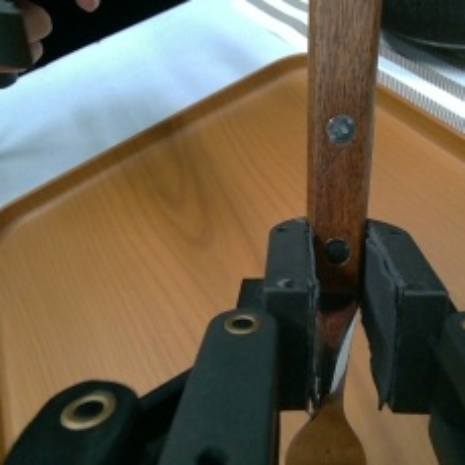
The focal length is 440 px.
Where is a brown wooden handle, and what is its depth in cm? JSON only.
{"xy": [344, 1], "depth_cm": 7.7}
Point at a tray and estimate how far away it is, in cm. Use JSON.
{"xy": [110, 261], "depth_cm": 24.6}
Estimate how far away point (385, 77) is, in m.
0.303
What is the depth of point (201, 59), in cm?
37.9
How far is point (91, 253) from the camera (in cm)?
25.3
